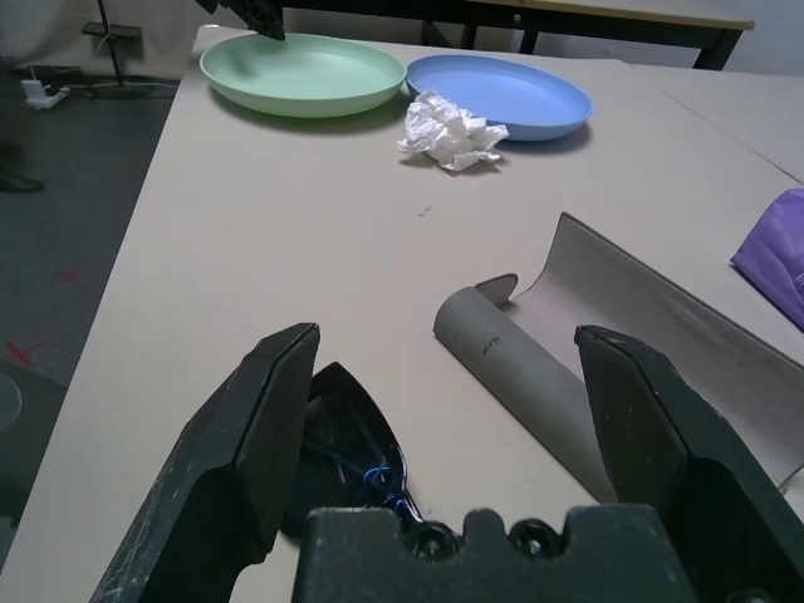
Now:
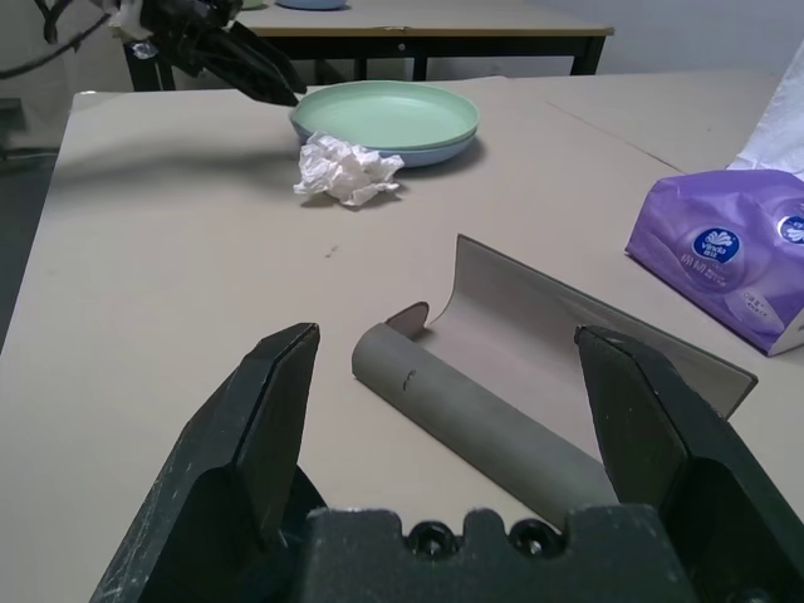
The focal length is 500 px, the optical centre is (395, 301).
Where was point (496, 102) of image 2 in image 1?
[611, 87]
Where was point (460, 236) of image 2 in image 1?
[564, 215]
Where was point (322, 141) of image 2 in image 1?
[430, 100]
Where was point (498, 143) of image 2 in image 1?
[606, 129]
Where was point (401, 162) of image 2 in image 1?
[506, 133]
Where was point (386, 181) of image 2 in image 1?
[487, 150]
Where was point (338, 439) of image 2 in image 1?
[413, 389]
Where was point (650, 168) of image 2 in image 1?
[771, 180]
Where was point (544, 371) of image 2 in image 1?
hidden
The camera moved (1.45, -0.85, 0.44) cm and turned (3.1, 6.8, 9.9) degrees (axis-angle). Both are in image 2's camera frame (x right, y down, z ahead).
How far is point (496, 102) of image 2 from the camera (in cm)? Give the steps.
In image 1: (611, 87)
Lens distortion: small
Corrected for the turn = (611, 87) rotated by (-3.1, -6.8, -9.9) degrees = (505, 99)
Shift in x = 505 - 496 = 9 px, too small to triangulate
Depth ≈ 68.5 cm
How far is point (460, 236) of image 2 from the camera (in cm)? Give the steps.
In image 1: (564, 215)
Lens distortion: small
Corrected for the turn = (564, 215) rotated by (-3.1, -6.8, -9.9) degrees = (485, 223)
Shift in x = 485 - 460 = 25 px
Pixels from centre = 485 - 395 = 90 px
Depth = (focal length · move right - pixels from centre · move ahead) / shift = (500 · 1.45 - 90 · 0.44) / 25 = (725 - 39.6) / 25 = 685.4 / 25 = 27.4 cm
